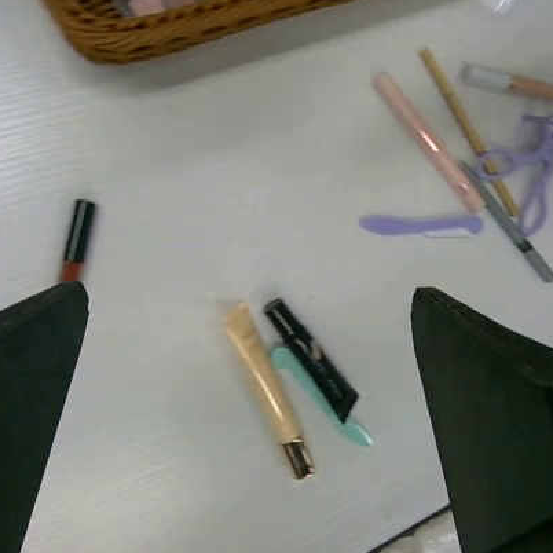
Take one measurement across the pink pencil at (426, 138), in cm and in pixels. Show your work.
Actual size ≈ 13.1 cm
Edges: (378, 76), (481, 209)
Size in the image = √((481 - 378)² + (209 - 76)²) = 168 px
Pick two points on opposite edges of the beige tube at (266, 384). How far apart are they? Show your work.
Actual size ≈ 12.4 cm
Edges: (232, 310), (308, 476)
Size in the image = √((308 - 232)² + (476 - 310)²) = 183 px
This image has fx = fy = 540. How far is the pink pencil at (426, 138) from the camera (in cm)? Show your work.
Distance from the camera = focal length · actual size / size in the image = 540 · 13.1 / 168 = 42.1 cm
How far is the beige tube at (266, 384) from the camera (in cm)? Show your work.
Distance from the camera = focal length · actual size / size in the image = 540 · 12.4 / 183 = 36.6 cm
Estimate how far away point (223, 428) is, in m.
0.360
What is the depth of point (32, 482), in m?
0.117
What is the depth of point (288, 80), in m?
0.382
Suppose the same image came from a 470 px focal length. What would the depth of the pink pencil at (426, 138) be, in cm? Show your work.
Distance from the camera = focal length · actual size / size in the image = 470 · 13.1 / 168 = 36.6 cm
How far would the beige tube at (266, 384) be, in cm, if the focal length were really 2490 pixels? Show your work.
Distance from the camera = focal length · actual size / size in the image = 2490 · 12.4 / 183 = 168.7 cm
